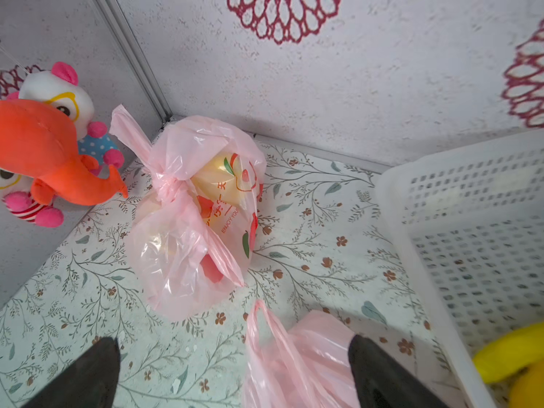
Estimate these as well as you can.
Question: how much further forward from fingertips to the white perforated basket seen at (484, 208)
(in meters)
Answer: 0.241 metres forward.

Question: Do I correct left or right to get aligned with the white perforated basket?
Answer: The answer is right.

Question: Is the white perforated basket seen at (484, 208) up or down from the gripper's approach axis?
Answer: Shift down.

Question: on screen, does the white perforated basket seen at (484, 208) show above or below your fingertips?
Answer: In the picture, the white perforated basket seen at (484, 208) is above the fingertips.

